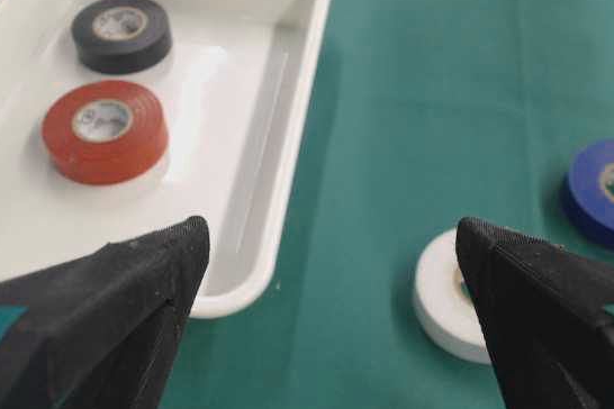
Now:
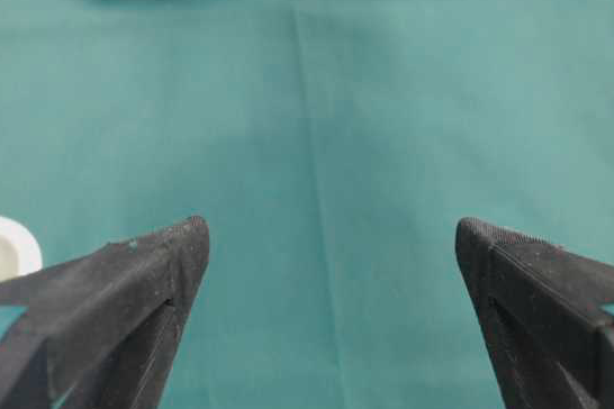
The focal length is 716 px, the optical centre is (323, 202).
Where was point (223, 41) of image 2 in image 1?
out of view
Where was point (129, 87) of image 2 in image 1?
out of view
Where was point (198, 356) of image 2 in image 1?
[418, 80]
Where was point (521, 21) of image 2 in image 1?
out of view
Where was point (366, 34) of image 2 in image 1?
out of view
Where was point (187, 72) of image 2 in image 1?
out of view
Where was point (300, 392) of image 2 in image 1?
[492, 113]
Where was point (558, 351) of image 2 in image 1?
on the gripper
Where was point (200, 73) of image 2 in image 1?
out of view
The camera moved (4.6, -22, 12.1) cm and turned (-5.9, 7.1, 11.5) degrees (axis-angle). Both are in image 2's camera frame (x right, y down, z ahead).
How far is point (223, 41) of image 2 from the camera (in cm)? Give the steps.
Same point in image 1: out of view, so can't triangulate
Estimated depth ≈ 48.7 cm
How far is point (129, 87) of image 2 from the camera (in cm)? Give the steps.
Same point in image 1: out of view, so can't triangulate
Estimated depth ≈ 46.4 cm
